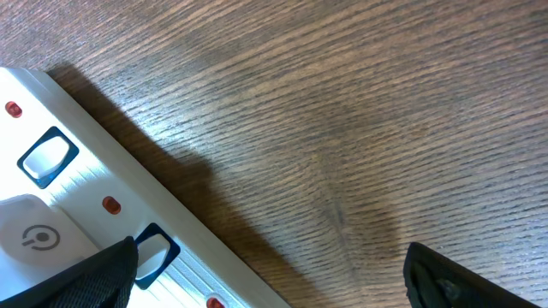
<question>Can you tell how far the point at 162,264 is from the camera? (in cm)</question>
<answer>Close to 10.0 cm.</answer>
<question>How far is the point at 195,277 from the point at 328,83? (in cm)</question>
<answer>~8.5 cm</answer>
<question>Depth of the point at 229,68 from the viewer? (in cm)</question>
<answer>Approximately 10.6 cm.</answer>
<question>camera to the point at 523,47 distance pls
(in cm)</question>
<answer>Estimated at 8.5 cm.</answer>
<question>What depth would a depth sensor at the camera report for the point at 197,63? (in cm)</question>
<answer>Somewhere near 10.9 cm.</answer>
<question>What's the distance between the point at 197,63 and the point at 523,47? (in cm)</question>
<answer>That's roughly 10.9 cm.</answer>
<question>camera to the point at 195,277 distance pls
(in cm)</question>
<answer>Close to 10.0 cm.</answer>
